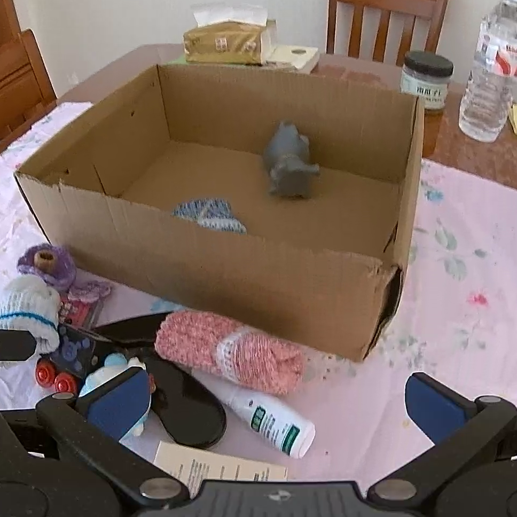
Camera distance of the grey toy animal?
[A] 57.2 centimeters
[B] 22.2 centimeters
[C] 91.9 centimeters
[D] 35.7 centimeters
[D] 35.7 centimeters
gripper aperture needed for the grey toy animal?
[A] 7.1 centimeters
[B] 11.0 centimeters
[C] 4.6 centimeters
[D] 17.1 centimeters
[C] 4.6 centimeters
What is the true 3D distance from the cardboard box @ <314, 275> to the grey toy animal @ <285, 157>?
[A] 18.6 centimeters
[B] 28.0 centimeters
[A] 18.6 centimeters
